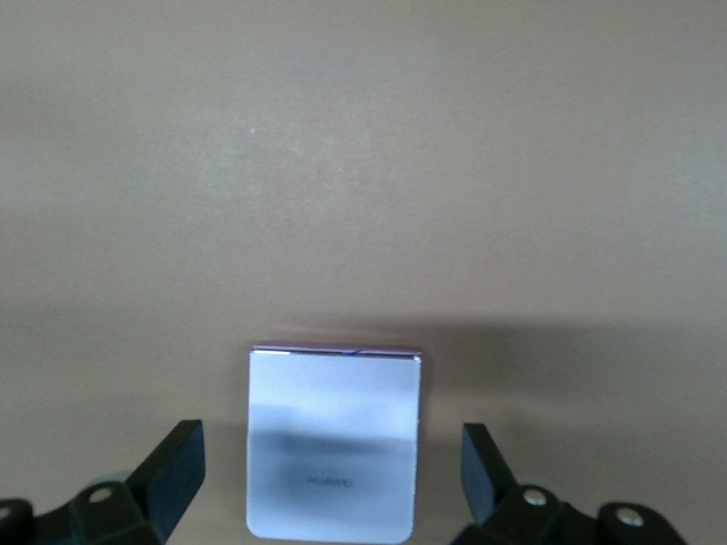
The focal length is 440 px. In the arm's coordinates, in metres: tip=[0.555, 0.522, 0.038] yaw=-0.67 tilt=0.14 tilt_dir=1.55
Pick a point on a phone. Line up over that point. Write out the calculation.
Phone: pixel (333, 443)
Spot straight below the gripper: (344, 415)
Error right in the picture ≈ -0.005 m
Error up in the picture ≈ -0.012 m
Picture right, in the arm's axes = (cos(yaw), sin(yaw)) = (cos(-0.67), sin(-0.67)) = (0.784, -0.621)
Picture up, in the arm's axes = (-sin(yaw), cos(yaw)) = (0.621, 0.784)
Move = error right * picture right + error up * picture up = -0.005 * (0.784, -0.621) + (-0.012) * (0.621, 0.784) = (-0.011, -0.006) m
New position = tip + move = (0.555, 0.522) + (-0.011, -0.006) = (0.544, 0.516) m
Distance to move = sqrt((-0.011)^2 + (-0.006)^2) = 0.013 m
Lined up before moving (within 0.02 m)? 0.013 < 0.02, so yes
